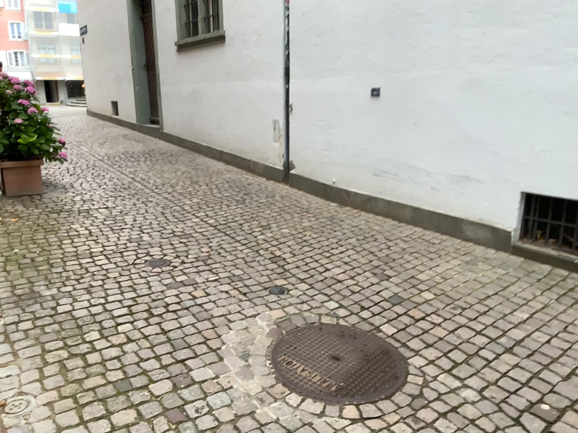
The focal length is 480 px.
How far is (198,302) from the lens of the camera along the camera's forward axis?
3119 millimetres

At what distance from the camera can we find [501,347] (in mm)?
2656

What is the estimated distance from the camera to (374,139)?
4.75m

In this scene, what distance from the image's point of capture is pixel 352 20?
4.73 meters

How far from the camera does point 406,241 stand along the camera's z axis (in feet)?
13.6

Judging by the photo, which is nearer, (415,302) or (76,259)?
(415,302)

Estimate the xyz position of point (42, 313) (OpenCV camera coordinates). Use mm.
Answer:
(-1438, 577, 2861)

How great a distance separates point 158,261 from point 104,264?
0.40 metres

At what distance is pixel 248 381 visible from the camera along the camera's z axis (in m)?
2.36

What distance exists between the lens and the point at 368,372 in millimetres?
2484

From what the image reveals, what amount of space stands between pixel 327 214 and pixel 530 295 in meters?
2.17

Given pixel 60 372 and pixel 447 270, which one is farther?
pixel 447 270

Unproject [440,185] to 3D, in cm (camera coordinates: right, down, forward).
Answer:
(137, -28, 423)

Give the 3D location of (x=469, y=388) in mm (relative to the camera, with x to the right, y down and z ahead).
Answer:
(911, 842, 2359)

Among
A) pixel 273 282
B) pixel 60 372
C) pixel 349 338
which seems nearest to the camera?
pixel 60 372

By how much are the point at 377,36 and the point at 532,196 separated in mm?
2037

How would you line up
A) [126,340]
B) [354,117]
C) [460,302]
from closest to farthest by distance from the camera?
[126,340] → [460,302] → [354,117]

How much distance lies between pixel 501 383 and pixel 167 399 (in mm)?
1619

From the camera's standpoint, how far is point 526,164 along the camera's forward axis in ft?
11.9

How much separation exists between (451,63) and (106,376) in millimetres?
3440

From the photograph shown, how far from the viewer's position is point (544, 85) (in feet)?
11.2

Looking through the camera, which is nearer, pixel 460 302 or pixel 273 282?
pixel 460 302

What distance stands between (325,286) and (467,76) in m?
2.05
